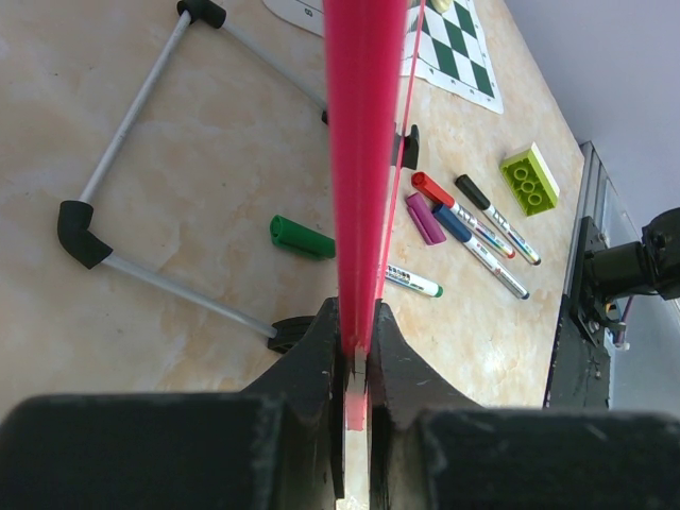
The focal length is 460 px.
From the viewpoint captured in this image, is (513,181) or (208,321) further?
(513,181)

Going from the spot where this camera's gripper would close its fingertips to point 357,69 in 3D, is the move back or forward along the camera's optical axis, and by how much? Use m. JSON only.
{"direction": "back", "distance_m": 0.104}

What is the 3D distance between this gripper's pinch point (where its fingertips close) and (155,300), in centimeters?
9.0

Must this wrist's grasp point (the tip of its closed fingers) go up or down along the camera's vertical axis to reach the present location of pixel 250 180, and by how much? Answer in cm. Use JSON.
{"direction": "up", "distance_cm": 5.8}

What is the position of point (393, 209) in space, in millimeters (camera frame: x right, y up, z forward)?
(37, 31, 316)

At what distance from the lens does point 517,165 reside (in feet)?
1.52

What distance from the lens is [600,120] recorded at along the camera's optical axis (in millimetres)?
738

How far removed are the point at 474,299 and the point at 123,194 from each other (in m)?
0.27

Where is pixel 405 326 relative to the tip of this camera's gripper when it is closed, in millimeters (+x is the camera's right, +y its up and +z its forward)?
(38, -27, 149)

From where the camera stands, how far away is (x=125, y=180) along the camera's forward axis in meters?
0.20

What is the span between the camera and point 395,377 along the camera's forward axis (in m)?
0.09

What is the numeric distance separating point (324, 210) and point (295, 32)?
123mm

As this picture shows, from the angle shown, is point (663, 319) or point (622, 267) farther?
point (663, 319)

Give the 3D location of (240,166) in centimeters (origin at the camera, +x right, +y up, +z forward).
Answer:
(-5.1, 4.6, 23.8)

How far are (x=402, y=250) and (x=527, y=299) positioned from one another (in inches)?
7.28

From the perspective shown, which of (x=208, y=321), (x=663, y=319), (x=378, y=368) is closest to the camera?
(x=378, y=368)

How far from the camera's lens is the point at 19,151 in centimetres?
17.0

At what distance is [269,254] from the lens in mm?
236

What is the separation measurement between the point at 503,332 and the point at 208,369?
26.9 centimetres

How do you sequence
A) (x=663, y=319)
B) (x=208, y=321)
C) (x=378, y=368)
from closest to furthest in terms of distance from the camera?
(x=378, y=368) → (x=208, y=321) → (x=663, y=319)

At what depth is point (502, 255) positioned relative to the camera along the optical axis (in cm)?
41.8

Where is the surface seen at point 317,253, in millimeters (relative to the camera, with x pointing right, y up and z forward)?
(-12, 1, 253)

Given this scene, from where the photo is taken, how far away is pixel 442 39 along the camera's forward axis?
457 millimetres

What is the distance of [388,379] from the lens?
0.09 meters

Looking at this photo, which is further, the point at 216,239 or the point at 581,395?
the point at 581,395

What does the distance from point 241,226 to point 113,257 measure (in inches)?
2.53

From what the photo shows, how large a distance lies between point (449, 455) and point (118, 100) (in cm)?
21.2
